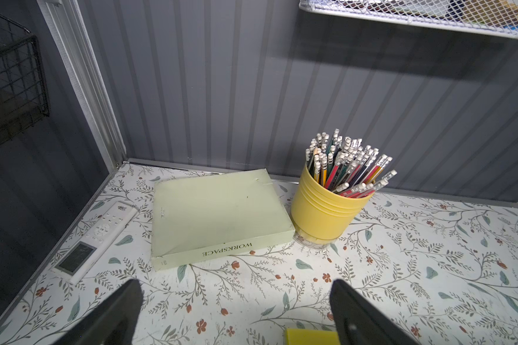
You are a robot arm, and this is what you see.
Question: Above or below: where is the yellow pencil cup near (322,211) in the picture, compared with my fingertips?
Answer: Above

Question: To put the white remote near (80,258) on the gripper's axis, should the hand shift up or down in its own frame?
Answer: Down

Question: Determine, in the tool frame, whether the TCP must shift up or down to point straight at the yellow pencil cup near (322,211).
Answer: Down

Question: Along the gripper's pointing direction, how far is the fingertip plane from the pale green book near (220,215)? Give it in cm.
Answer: 26.3 centimetres

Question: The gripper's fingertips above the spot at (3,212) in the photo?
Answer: No

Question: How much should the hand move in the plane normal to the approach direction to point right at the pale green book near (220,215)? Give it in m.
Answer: Left by 0.029 metres, then down by 0.161 metres

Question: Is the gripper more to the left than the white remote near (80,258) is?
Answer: No

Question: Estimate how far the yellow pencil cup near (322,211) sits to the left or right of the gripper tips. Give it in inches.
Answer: Right by 5.8 inches

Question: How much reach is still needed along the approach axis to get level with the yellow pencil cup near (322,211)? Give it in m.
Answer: 0.211 metres

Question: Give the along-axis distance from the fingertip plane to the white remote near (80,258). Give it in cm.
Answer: 18.4 centimetres

